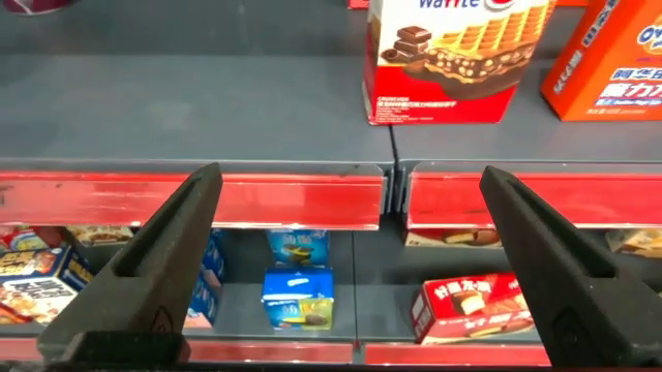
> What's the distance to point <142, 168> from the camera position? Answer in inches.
About 9 in from the camera.
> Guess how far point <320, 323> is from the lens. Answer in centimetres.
The depth is 51 cm.
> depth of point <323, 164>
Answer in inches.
That's 9 in.
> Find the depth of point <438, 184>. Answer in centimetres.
Its depth is about 21 cm.
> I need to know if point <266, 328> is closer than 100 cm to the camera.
yes
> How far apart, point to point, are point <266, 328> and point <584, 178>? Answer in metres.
0.47 m
